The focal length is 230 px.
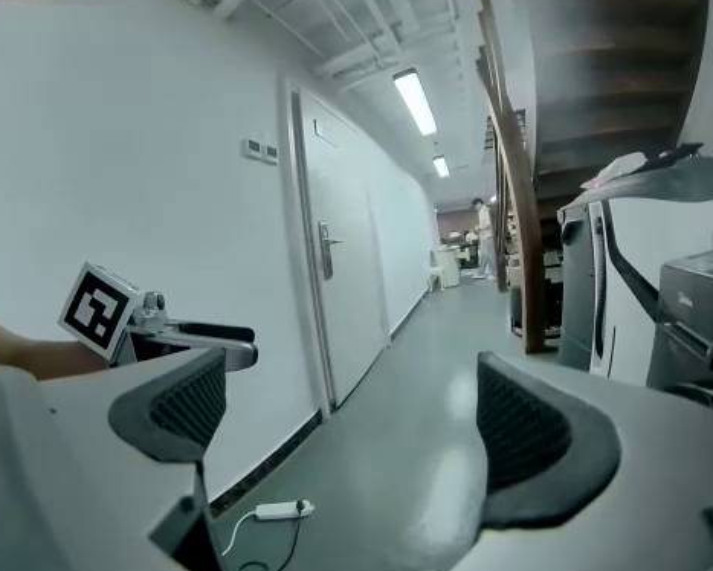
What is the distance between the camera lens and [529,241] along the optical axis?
4.599ft

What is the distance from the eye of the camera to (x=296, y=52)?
1.09 meters

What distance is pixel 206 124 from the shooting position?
2.207ft

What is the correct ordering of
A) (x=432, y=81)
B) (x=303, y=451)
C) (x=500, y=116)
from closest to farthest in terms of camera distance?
(x=303, y=451)
(x=500, y=116)
(x=432, y=81)

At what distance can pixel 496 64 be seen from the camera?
0.94 m

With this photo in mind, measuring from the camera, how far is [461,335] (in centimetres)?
219.0

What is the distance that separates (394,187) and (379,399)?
2.38 m

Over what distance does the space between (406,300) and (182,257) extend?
251.6 centimetres

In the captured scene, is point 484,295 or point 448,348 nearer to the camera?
point 448,348

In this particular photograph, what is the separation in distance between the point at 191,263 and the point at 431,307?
305.8 cm

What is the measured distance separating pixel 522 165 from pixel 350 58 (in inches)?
57.26

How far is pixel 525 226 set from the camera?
4.550 ft

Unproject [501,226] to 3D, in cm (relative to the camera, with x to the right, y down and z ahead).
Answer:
(191.9, -71.6, 269.6)

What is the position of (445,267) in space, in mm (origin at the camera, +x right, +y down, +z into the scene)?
(1665, -301, 4197)

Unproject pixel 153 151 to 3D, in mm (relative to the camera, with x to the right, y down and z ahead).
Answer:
(-676, -414, 522)

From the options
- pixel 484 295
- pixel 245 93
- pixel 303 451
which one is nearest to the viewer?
pixel 245 93

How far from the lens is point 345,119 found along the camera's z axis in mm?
1642

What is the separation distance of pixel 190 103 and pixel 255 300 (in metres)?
0.85

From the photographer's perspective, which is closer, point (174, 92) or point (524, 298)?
point (174, 92)

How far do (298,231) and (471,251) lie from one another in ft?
13.31

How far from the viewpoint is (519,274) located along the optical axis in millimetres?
1669

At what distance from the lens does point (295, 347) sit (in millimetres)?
1136

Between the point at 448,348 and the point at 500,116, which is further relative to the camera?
the point at 448,348
